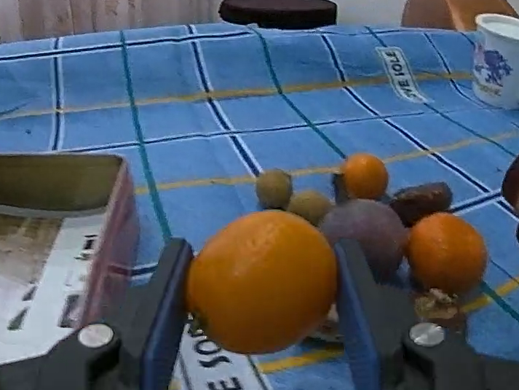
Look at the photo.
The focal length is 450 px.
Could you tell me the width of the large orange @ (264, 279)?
3.7 cm.
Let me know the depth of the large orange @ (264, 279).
9.5 cm.
